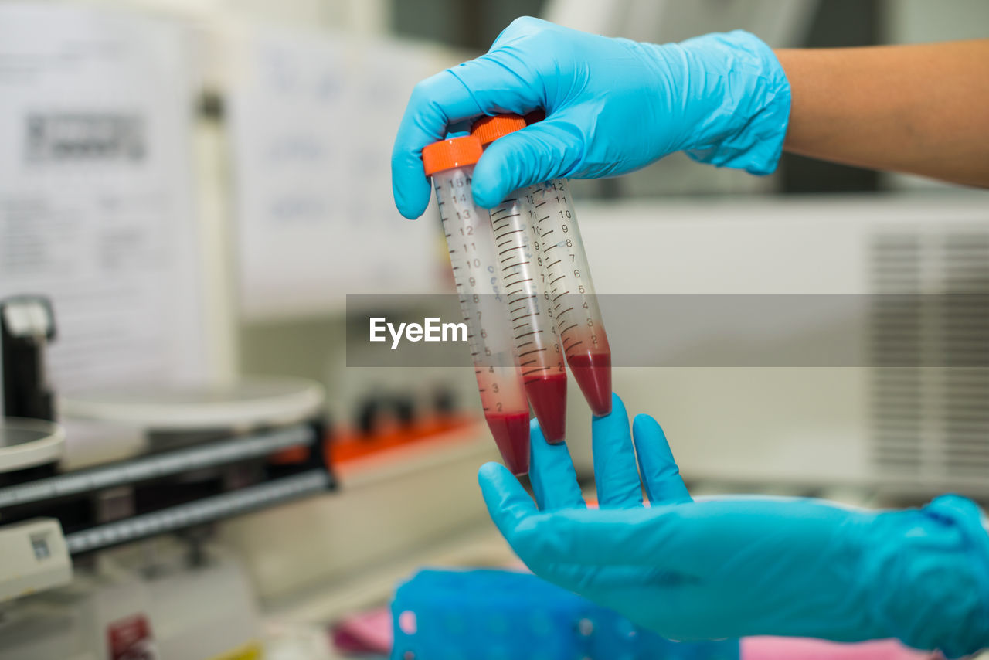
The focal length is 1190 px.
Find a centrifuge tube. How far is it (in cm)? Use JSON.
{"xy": [482, 296], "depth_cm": 41.8}
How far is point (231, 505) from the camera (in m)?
0.54
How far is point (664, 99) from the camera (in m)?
0.46
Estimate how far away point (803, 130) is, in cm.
50.0
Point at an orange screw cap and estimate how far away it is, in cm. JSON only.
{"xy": [451, 154], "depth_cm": 41.0}
